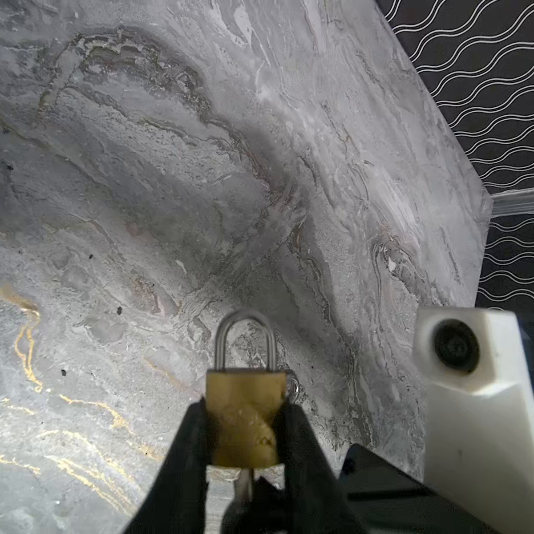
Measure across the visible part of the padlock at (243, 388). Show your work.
True span: about 2.4 cm
Opposite edges: (206, 386), (285, 391)
Span in the image = sqrt((285 - 206)^2 + (391 - 386)^2) = 79 px
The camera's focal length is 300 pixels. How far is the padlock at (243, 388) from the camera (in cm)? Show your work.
Distance = focal length * true span / span in the image = 300 * 2.4 / 79 = 9.1 cm
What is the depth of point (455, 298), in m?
0.563
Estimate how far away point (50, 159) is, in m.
0.218
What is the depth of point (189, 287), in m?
0.274
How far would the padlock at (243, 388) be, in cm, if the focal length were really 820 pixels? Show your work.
Distance = focal length * true span / span in the image = 820 * 2.4 / 79 = 24.9 cm
